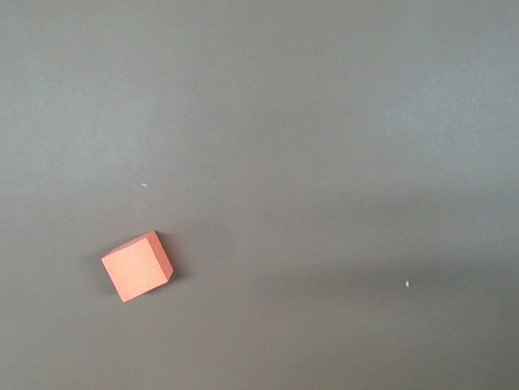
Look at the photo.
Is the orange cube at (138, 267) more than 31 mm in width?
Yes.
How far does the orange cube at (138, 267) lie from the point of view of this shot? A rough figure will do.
53 cm.
